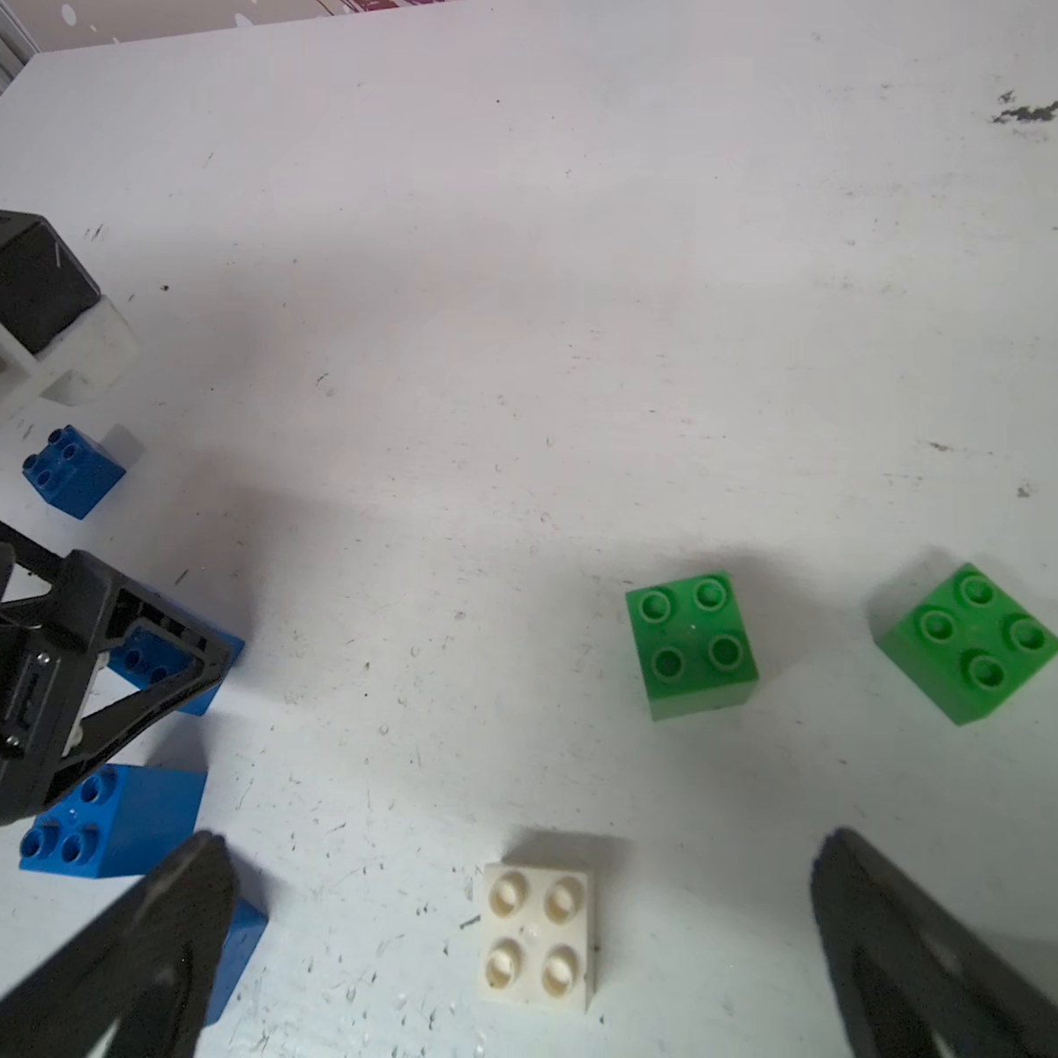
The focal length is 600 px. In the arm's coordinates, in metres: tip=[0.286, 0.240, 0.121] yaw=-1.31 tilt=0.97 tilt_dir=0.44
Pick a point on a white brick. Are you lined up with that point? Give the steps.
White brick: pixel (537, 934)
Going straight down, the gripper lands at: (610, 859)
Gap right in the image: about -0.019 m
Gap up in the image: about -0.018 m
Image right, in the arm's axes = (cos(yaw), sin(yaw)) = (cos(-1.31), sin(-1.31)) = (0.258, -0.966)
Image up, in the arm's axes = (-sin(yaw), cos(yaw)) = (0.966, 0.258)
Move = gap right * image right + gap up * image up = -0.019 * (0.258, -0.966) + (-0.018) * (0.966, 0.258) = (-0.022, 0.014) m
Goal = tip + move = (0.286, 0.240) + (-0.022, 0.014) = (0.264, 0.254) m
Length of the move = sqrt((-0.022)^2 + 0.014^2) = 0.026 m
Lined up (within 0.02 m)? 0.026 >= 0.02, so no
